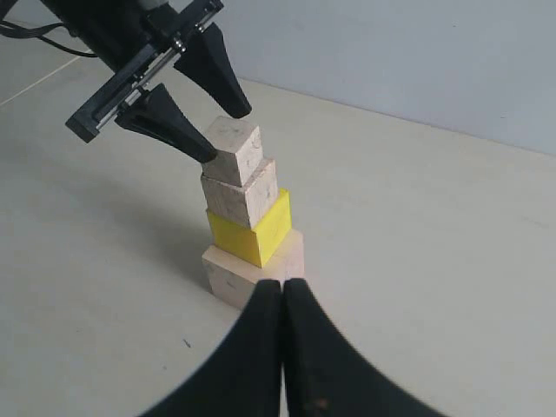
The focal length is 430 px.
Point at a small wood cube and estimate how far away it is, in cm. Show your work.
Pixel: (236, 138)
Edge pixels: (227, 182), (238, 120)
Apparent size = √((238 − 227)² + (182 − 120)²) = 63 px
Actual size ≈ 5.4 cm
Depth = focal length × actual size ÷ apparent size = 430 × 5.4 ÷ 63 = 36.9 cm
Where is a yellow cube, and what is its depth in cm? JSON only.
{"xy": [254, 245], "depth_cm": 41.3}
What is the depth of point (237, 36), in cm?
80.6
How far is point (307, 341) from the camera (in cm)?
8.3
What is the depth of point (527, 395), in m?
0.408
